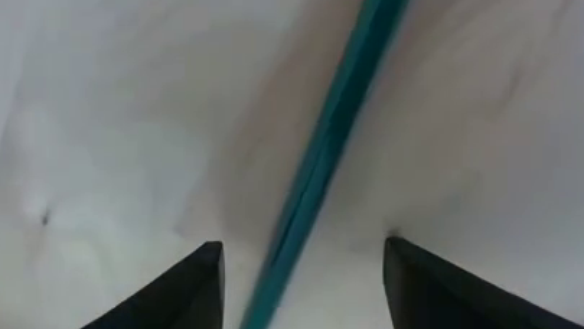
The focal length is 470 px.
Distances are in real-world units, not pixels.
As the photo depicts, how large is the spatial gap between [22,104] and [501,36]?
0.102 m

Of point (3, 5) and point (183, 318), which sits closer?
point (183, 318)

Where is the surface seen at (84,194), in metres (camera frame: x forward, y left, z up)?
(0.114, 0.052, -0.007)

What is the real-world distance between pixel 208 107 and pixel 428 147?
0.156 feet

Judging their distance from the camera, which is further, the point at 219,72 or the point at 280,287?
the point at 280,287

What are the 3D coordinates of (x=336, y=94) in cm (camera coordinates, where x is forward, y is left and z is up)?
(9.7, -0.9, 1.4)

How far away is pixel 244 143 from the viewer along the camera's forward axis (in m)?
0.104

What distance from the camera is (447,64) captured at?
0.093 metres

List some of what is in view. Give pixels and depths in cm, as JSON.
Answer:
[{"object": "greenish-dark pencil", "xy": [348, 104], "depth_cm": 9.8}]

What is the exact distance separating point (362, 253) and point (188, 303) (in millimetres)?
55

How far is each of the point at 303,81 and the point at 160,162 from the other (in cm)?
3.9

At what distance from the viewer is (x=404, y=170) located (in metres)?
0.104

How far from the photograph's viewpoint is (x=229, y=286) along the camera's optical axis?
0.125m

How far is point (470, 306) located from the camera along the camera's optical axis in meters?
0.072

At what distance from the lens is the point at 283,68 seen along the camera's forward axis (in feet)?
0.313

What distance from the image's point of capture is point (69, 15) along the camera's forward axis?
9.3cm

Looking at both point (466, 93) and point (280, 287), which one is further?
point (280, 287)

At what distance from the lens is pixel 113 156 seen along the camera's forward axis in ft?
0.354
